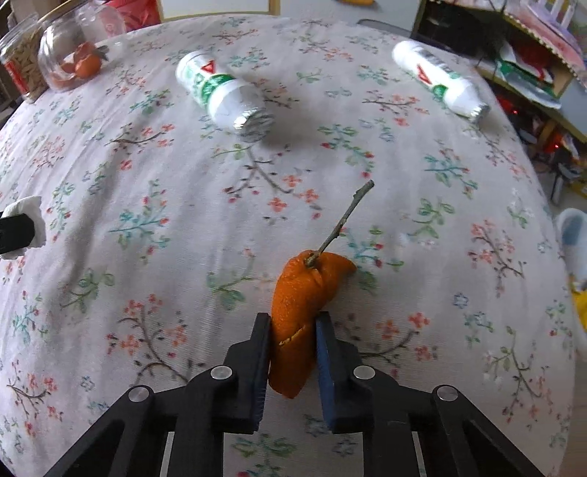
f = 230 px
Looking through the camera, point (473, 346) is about 9.3 cm away.
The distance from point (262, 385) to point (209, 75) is 17.1 cm.
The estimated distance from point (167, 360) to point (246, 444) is 4.6 cm.
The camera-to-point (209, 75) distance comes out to 13.2 cm.
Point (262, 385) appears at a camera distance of 7.3 cm.
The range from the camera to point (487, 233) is 12.0 cm.
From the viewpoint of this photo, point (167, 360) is 8.8 cm away.
